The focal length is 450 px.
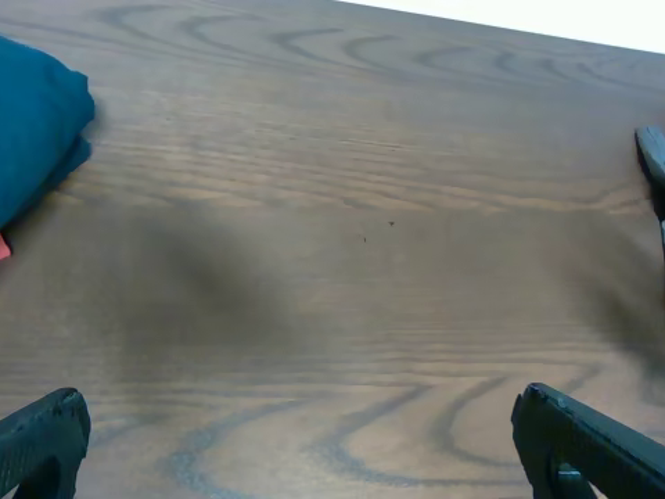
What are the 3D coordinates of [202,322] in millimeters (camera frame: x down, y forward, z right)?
(59, 356, -105)

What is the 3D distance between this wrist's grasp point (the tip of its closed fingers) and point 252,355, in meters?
0.27

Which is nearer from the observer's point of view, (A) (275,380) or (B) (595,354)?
(A) (275,380)

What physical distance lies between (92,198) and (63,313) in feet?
0.35

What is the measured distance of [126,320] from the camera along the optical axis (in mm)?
338

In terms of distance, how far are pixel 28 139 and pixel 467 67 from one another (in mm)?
554

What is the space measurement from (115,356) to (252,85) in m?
0.33

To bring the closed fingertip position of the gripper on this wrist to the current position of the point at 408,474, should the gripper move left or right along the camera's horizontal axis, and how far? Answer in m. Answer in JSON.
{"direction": "right", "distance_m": 0.065}

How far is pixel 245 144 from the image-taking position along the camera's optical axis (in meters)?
0.46

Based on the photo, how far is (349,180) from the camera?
0.47m

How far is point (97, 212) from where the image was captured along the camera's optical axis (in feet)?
1.22

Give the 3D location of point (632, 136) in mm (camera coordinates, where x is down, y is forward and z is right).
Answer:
(-163, 676, 432)

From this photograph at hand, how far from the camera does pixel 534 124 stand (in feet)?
2.04

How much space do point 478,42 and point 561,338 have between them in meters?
0.45

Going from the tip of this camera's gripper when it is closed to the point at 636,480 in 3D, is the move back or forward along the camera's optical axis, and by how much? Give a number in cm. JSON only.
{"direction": "back", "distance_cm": 2.9}

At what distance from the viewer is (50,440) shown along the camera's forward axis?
0.08m

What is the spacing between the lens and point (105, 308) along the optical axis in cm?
33.7

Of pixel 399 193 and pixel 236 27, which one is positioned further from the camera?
pixel 236 27

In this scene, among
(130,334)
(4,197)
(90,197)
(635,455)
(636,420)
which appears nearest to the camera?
(635,455)

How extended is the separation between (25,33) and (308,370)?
17.42 inches

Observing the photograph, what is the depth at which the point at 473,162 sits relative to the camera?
21.47 inches

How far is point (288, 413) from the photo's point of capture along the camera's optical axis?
1.125ft

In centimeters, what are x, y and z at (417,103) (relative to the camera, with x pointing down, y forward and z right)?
(-18.2, 56.8, 10.5)

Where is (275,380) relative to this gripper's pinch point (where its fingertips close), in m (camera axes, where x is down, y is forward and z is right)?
(0.069, 0.257, -0.038)

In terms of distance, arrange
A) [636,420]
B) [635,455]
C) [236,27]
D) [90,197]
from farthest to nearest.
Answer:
1. [236,27]
2. [636,420]
3. [90,197]
4. [635,455]

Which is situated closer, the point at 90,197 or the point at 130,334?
the point at 130,334

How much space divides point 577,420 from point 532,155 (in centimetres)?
56.9
